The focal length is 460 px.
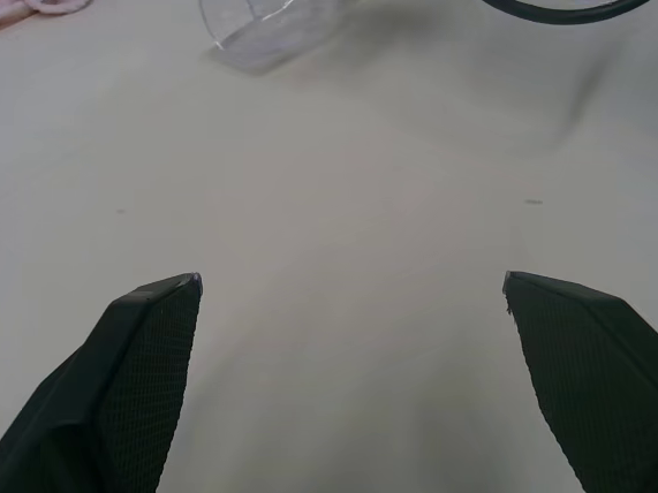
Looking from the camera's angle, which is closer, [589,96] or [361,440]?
[361,440]

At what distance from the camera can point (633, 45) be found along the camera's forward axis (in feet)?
0.915

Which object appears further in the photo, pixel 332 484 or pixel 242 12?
pixel 242 12

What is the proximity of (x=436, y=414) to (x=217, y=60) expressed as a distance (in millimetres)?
278

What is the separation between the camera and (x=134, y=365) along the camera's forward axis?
0.065 m

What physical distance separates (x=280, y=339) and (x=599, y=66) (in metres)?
0.247

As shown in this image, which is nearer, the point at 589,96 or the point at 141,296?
the point at 141,296

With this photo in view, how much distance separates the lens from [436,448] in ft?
0.383

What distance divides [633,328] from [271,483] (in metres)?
0.090

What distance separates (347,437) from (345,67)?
23.4 cm

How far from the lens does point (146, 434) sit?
6.9 cm

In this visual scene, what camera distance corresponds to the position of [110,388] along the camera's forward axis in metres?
0.059

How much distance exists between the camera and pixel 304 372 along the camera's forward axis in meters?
0.147

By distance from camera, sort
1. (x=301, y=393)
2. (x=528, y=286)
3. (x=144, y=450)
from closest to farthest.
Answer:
(x=144, y=450), (x=528, y=286), (x=301, y=393)

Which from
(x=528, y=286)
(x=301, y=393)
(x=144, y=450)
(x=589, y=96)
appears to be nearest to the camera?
(x=144, y=450)

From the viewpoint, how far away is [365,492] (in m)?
0.118

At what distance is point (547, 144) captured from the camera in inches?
8.92

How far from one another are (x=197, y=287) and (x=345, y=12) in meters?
0.306

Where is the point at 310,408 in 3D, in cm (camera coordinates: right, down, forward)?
(-0.6, 4.9, 13.7)

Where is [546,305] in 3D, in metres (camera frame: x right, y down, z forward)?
(0.041, 0.011, 0.087)

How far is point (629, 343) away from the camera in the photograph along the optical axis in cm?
6.7

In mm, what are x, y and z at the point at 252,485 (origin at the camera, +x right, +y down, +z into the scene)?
(-19, 60, 113)
